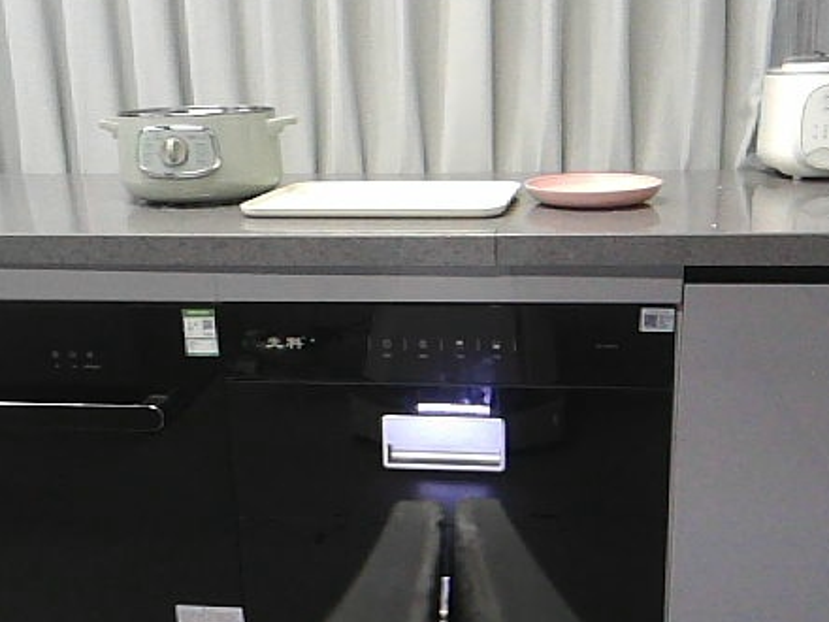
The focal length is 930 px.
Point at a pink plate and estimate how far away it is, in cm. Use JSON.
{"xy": [573, 191], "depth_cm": 127.5}
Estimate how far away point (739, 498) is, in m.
1.21
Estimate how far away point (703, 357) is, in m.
1.16
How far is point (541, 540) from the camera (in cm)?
126.8
